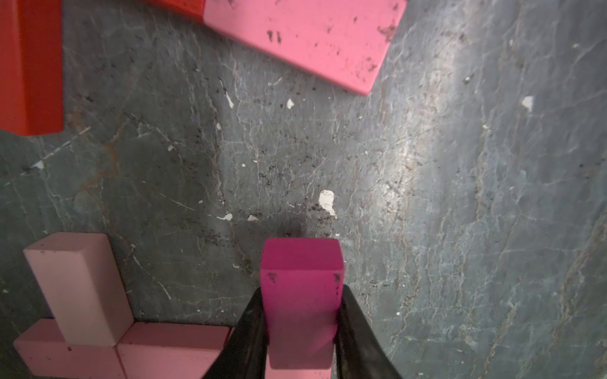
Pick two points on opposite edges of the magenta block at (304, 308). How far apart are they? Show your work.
Physical size ≈ 2.7 cm
Opposite edges: (264, 308), (339, 308)
Apparent size = 339 - 264 = 75 px
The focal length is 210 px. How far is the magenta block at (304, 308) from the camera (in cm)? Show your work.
Distance = focal length · physical size / apparent size = 210 · 2.7 / 75 = 7.6 cm
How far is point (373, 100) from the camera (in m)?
0.088
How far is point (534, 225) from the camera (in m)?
0.102
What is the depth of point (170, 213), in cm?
10.8
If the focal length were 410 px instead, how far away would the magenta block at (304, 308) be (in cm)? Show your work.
Distance = focal length · physical size / apparent size = 410 · 2.7 / 75 = 14.8 cm
